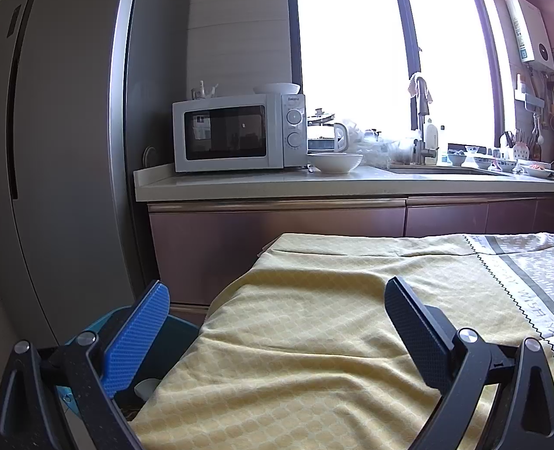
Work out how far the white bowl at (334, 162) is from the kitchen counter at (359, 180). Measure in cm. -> Somewhere around 15.7 cm.
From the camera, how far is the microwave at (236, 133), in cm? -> Close to 81.5 cm.
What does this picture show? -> A gripper with blue-padded fingers faces a yellow patterned cloth in a kitchen, with a microwave, bowls and a sink on the counter beneath a bright window.
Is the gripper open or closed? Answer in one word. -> Open
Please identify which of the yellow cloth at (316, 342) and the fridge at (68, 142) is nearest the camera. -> The yellow cloth sits closer.
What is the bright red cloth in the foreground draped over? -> The cloth is yellow, not red.
